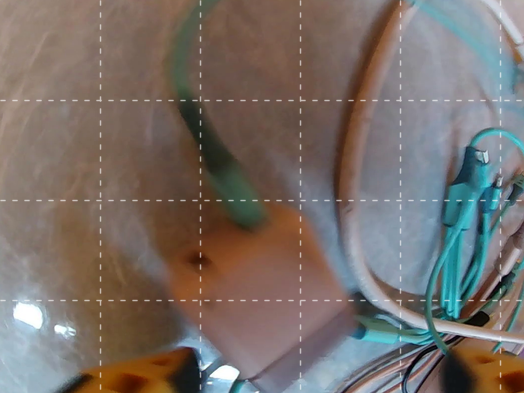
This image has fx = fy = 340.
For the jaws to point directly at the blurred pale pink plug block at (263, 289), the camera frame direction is up.
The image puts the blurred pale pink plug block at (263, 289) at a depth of 8 cm.
